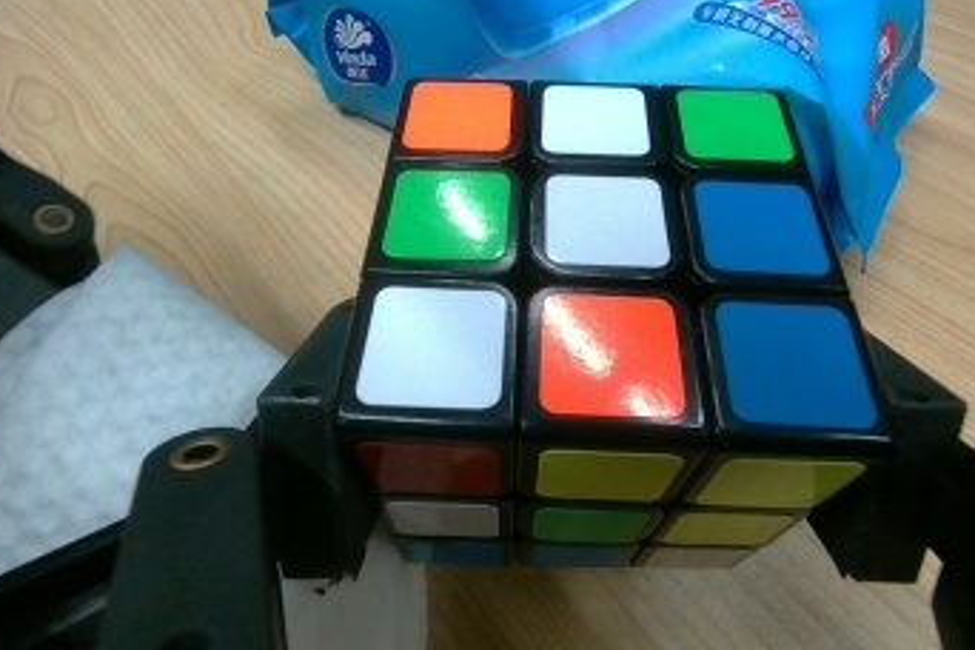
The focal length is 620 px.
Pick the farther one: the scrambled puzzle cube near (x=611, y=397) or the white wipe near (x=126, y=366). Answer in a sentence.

The farther one is the white wipe.

